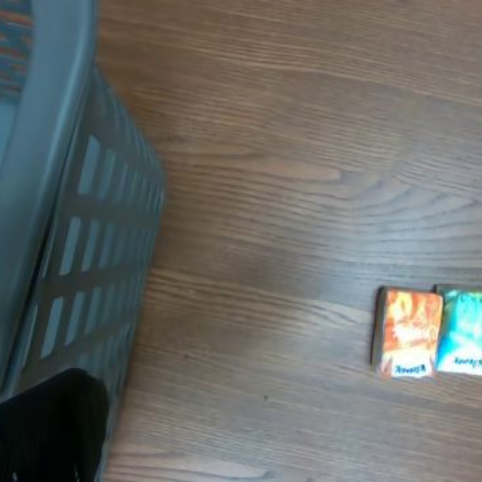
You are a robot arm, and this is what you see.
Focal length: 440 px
Q: Left or right: which way must the jaws travel to line up with the grey plastic basket located at (20, 172)?
1. left 2. right
A: 1. left
Q: After going 3 cm forward, am I still short of the grey plastic basket located at (20, 172)?
1. Yes 2. No
A: 1. Yes
